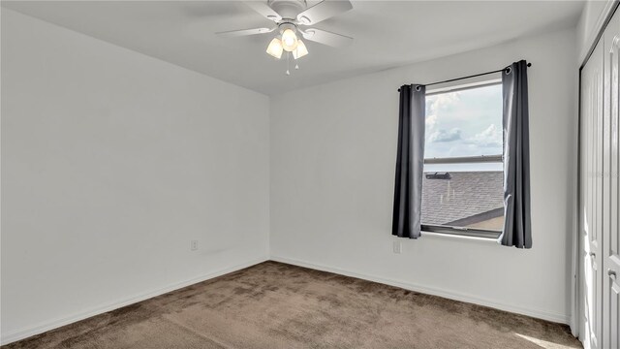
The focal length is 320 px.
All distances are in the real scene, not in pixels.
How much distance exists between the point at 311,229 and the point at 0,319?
3.01 metres

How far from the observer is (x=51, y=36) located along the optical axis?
8.41 feet

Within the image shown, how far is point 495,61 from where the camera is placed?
2.94m

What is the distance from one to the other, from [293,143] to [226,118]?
0.96 m

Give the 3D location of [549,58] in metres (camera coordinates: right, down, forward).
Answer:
(2.03, -0.98, 2.68)

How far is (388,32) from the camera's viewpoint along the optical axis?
2658 millimetres

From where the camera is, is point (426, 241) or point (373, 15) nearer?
point (373, 15)

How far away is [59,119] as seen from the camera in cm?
261

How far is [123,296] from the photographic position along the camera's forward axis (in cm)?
300

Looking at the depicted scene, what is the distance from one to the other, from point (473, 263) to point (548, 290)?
594mm

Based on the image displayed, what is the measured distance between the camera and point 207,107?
12.6 feet

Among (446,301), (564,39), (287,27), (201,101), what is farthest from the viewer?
(201,101)

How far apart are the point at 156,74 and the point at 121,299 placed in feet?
7.36

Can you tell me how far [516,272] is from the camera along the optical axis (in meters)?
2.82

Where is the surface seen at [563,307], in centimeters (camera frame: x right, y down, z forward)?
(210, 110, 262)

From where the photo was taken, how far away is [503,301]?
2881 millimetres

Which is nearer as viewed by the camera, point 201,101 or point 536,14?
point 536,14

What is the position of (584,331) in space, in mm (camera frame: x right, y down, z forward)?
(1923, 1096, 2219)

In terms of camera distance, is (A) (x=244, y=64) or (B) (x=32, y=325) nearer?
(B) (x=32, y=325)

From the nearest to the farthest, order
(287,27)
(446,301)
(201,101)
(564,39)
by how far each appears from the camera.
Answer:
1. (287,27)
2. (564,39)
3. (446,301)
4. (201,101)

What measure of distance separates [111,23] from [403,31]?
2378 millimetres

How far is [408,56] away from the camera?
320cm

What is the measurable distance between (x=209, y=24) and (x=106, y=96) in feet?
4.00
